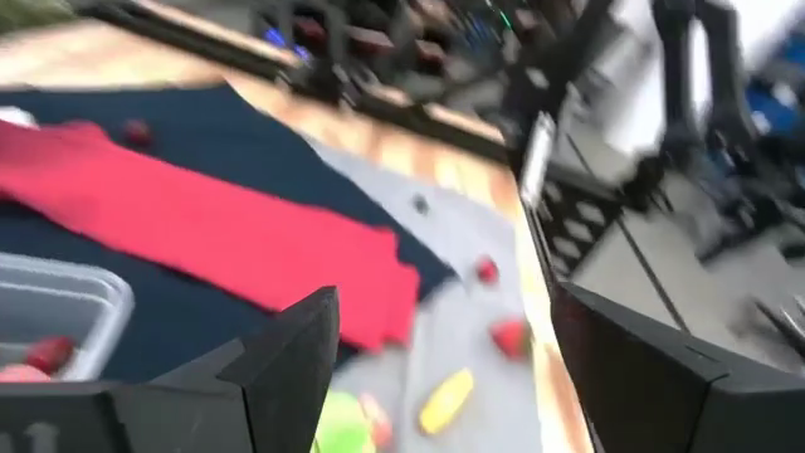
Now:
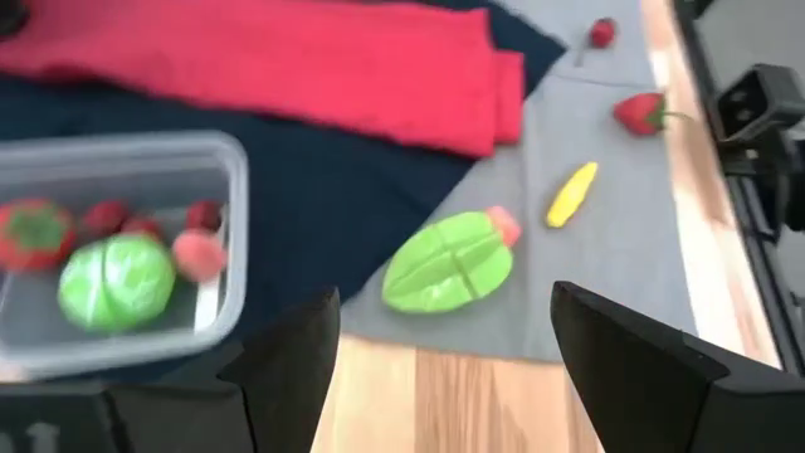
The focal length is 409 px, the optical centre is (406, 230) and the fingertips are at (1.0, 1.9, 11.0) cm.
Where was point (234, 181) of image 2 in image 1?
[105, 321]
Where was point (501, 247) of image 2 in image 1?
[368, 444]
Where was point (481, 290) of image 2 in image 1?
out of view
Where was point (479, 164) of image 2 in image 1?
[366, 359]
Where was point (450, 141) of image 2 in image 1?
[341, 330]
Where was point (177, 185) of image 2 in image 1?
[38, 313]
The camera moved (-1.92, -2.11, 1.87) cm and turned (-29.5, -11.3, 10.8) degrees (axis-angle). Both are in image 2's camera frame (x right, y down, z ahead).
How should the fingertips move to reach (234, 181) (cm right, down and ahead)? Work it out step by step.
Same point in image 1: (105, 321)
Lens distortion: small
With the camera's turn undone = (105, 321) rotated by (29.5, 11.3, -10.8) degrees = (218, 150)
Shift in y = 150 - 181 = -31 px
Pixels from centre = 150 - 230 = -80 px
Depth = (focal length * move down - pixels from centre * move ahead) / shift = (409 * (-2.11) - (-80) * 1.87) / (-31) = (-862.99 - (-149.6)) / (-31) = -713.39 / (-31) = 23.0 cm
Right of the camera = (x - centre x) * depth / focal length = (234 - 406) * 23.0 / 409 = -9.7 cm
Down from the camera = (y - centre y) * depth / focal length = (181 - 230) * 23.0 / 409 = -2.8 cm
Offset = (right, down, depth) - fingertips = (-9.7, -2.8, 23.0) - (1.0, 1.9, 11.0) = (-10.7, -4.7, 12.0) cm
Is that point where the fingertips would close? no
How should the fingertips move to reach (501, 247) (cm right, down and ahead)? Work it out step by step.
Same point in image 1: (368, 444)
Lens distortion: small
With the camera's turn undone = (368, 444) rotated by (29.5, 11.3, -10.8) degrees = (468, 213)
Shift in y = 213 - 247 = -34 px
Pixels from centre = 213 - 230 = -17 px
Depth = (focal length * move down - pixels from centre * move ahead) / shift = (409 * (-2.11) - (-17) * 1.87) / (-34) = (-862.99 - (-31.79)) / (-34) = -831.2 / (-34) = 24.4 cm
Right of the camera = (x - centre x) * depth / focal length = (501 - 406) * 24.4 / 409 = 5.7 cm
Down from the camera = (y - centre y) * depth / focal length = (247 - 230) * 24.4 / 409 = 1.0 cm
Offset = (right, down, depth) - fingertips = (5.7, 1.0, 24.4) - (1.0, 1.9, 11.0) = (4.7, -0.9, 13.4) cm
Is that point where the fingertips would close? no
